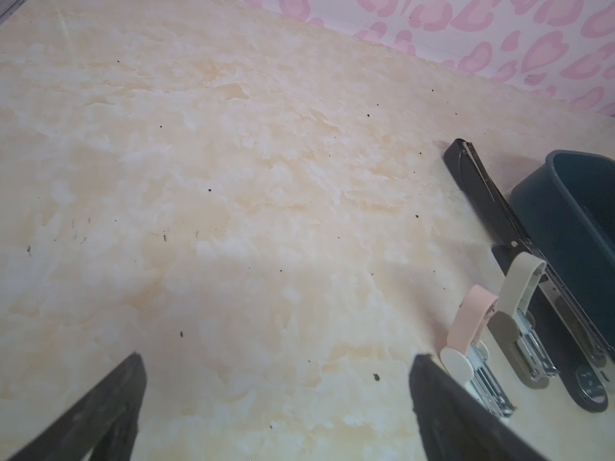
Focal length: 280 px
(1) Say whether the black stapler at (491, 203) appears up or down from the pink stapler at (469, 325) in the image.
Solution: up
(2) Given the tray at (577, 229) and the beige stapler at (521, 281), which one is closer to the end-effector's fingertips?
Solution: beige stapler
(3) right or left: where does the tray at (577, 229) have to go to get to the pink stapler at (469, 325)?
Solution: left
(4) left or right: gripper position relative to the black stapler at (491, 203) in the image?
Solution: left
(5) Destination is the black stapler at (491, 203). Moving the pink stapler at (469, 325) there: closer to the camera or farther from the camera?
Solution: farther
